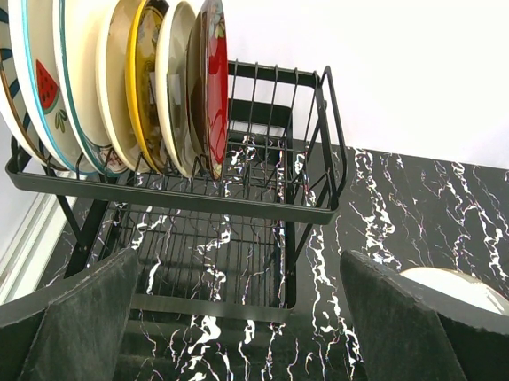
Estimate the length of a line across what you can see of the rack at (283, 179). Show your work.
Actual size ≈ 26.1 cm
Edge pixels: (9, 174), (338, 197)
Size in the image = sqrt((338 - 9)^2 + (197 - 174)^2) = 330 px
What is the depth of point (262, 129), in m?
0.694
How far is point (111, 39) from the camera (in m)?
0.244
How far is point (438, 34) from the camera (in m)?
0.537
